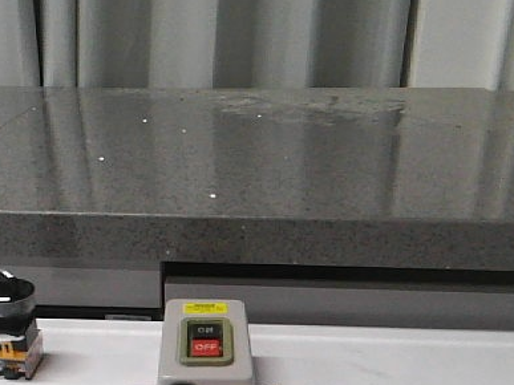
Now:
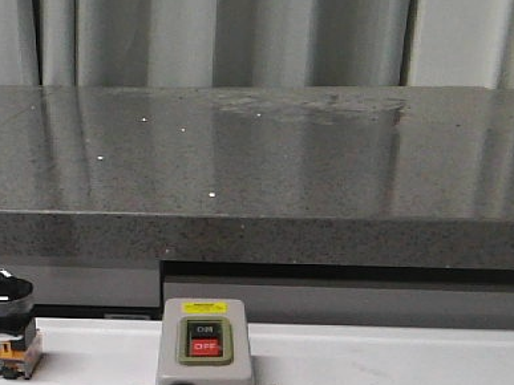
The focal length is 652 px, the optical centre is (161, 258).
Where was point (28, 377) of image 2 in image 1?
[29, 378]
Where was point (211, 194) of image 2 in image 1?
[212, 195]
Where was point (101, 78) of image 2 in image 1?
[102, 80]
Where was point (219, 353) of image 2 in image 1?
[220, 354]
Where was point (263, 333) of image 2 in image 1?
[264, 334]
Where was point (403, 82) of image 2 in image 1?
[403, 84]
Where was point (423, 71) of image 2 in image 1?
[423, 72]
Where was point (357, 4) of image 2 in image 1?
[358, 6]
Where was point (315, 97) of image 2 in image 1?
[316, 98]
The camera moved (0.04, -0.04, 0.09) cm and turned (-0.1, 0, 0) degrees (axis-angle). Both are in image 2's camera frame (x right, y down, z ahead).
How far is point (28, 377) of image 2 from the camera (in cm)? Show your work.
Same point in image 1: (29, 378)
Lens distortion: small
Corrected for the turn = (29, 378) rotated by (0.1, 0, 0) degrees = (29, 377)
Disparity in x = 29 - 28 = 1 px, too small to triangulate
Depth: about 46.3 cm
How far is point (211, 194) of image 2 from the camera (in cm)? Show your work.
Same point in image 1: (212, 195)
Lens distortion: small
Corrected for the turn = (212, 195) rotated by (0.1, 0, 0) degrees = (212, 194)
Disparity in x = 212 - 211 = 1 px, too small to triangulate
Depth: about 54.5 cm
